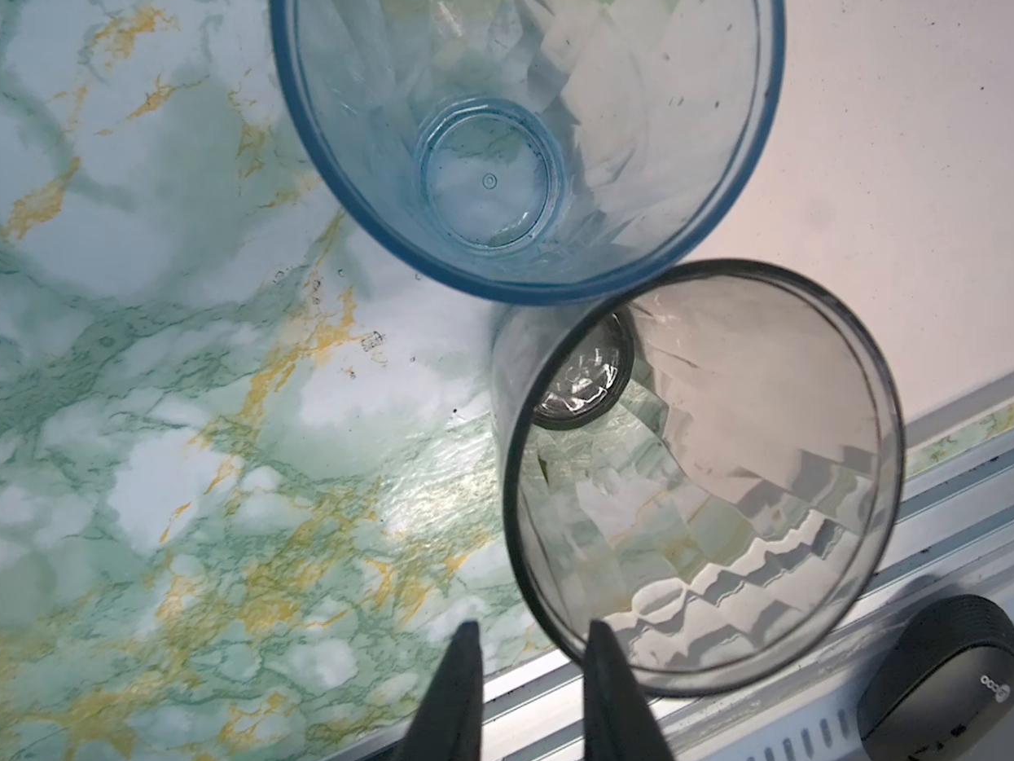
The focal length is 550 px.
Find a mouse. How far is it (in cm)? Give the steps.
Location: (949, 682)
Edges: (864, 749), (1010, 621)
Apparent span = √((1010 − 864)² + (749 − 621)²) = 194 px
Real span ≈ 9.4 cm
Distance from the camera = focal length × real span ÷ apparent span = 550 × 9.4 ÷ 194 = 26.6 cm
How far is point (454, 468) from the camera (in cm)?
24.0
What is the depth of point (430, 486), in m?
0.24
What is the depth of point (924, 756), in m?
0.27
